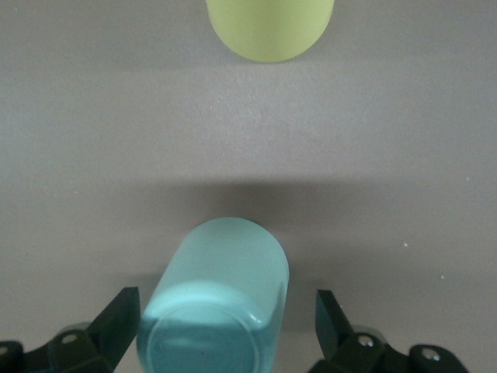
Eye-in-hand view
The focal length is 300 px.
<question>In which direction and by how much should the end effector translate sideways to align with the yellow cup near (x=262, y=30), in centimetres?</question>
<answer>Right: 1.7 cm</answer>
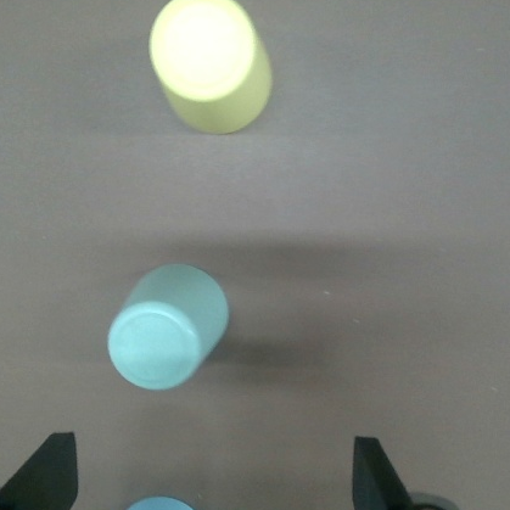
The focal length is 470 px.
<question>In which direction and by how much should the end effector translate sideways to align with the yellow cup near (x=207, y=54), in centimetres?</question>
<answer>Left: 1.1 cm</answer>
